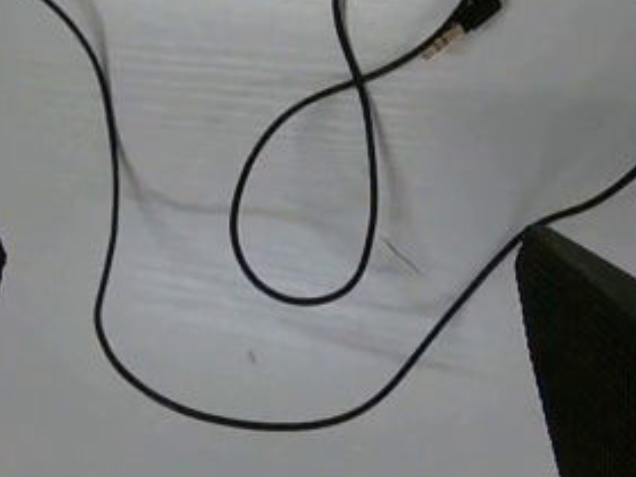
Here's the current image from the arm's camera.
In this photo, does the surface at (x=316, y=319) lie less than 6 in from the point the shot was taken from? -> no
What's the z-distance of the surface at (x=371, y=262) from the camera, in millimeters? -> 311 mm
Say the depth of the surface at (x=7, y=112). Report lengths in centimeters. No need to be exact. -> 34 cm
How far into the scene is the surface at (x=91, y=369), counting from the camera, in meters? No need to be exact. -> 0.37 m
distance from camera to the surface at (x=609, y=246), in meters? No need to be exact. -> 0.28 m
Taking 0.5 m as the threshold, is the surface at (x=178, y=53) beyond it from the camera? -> no
